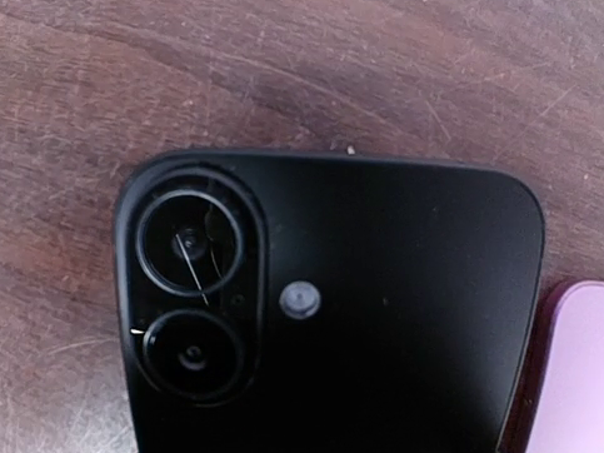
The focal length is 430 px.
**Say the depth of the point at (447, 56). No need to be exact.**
It's roughly 10 centimetres from the lens.

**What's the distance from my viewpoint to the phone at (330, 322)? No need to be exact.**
Depth: 6 centimetres.

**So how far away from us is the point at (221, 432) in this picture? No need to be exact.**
That's 7 centimetres.

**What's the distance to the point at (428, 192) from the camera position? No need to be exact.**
6 centimetres from the camera.

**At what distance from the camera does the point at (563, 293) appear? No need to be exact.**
Maybe 10 centimetres.

